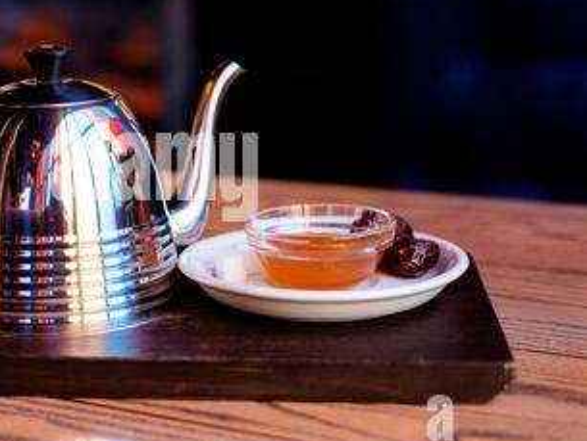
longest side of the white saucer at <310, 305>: 15 cm
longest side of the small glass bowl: 8 cm
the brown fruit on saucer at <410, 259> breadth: 2 cm
